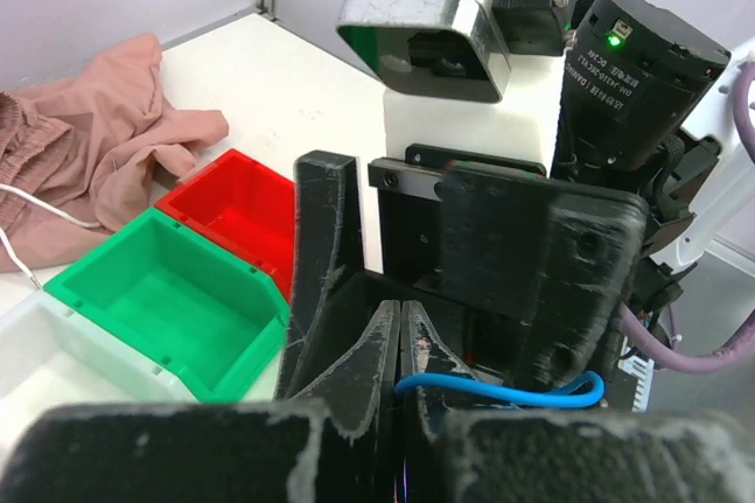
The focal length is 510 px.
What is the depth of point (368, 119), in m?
0.80
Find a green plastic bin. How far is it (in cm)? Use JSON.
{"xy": [160, 286], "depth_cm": 51.9}
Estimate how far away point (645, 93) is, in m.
0.19
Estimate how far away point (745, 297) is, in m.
0.77
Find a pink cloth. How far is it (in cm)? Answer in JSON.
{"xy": [67, 138], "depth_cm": 54.4}
